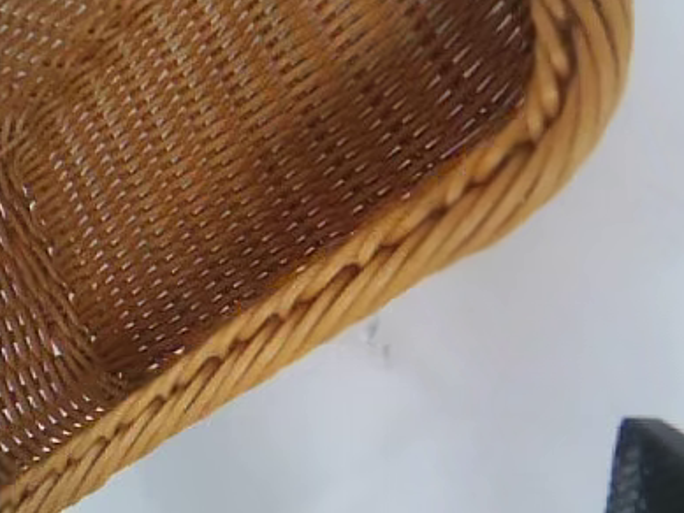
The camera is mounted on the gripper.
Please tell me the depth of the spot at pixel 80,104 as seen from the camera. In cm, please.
About 39.4 cm.
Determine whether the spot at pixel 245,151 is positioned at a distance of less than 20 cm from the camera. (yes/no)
No.
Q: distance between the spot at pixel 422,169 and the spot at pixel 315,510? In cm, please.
About 13.9 cm.
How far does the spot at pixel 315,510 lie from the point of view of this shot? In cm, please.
About 34.8 cm.
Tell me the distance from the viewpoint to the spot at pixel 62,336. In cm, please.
About 37.5 cm.
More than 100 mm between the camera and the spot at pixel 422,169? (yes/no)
Yes.
